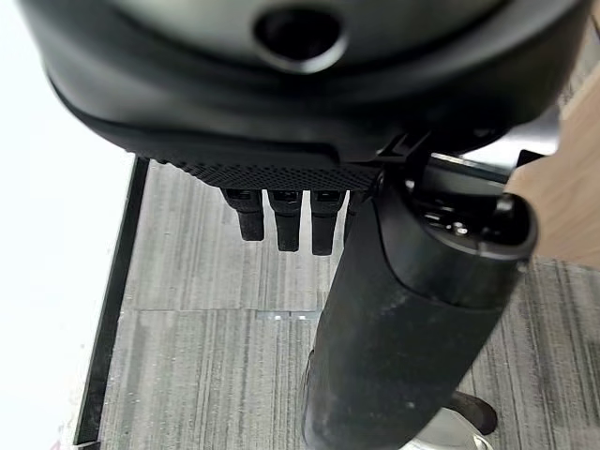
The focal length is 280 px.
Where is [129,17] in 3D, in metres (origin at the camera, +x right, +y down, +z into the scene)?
(-0.026, -0.031, 0.040)

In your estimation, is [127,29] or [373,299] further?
[373,299]

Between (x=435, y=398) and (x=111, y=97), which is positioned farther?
(x=435, y=398)

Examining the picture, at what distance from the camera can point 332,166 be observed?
6.8cm

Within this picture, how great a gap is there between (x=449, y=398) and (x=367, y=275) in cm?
4.0

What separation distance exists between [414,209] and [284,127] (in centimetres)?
3.0

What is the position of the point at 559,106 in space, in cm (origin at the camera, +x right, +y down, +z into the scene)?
(5.0, -2.6, 5.7)

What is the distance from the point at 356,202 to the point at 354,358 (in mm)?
44

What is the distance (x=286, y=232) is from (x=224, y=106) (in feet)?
0.335

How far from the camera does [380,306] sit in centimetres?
6.3

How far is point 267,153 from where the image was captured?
6.3 centimetres

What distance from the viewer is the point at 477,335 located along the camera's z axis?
2.36 inches

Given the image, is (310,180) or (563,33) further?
(310,180)

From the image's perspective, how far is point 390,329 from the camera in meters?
0.063

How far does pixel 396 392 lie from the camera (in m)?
0.072

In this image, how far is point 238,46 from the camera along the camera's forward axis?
0.144 ft

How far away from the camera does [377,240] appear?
61 mm

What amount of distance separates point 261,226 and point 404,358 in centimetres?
9.6

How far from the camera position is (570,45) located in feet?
0.155

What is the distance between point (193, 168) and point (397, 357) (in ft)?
0.227

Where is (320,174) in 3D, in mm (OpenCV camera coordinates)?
(2, -16, 75)
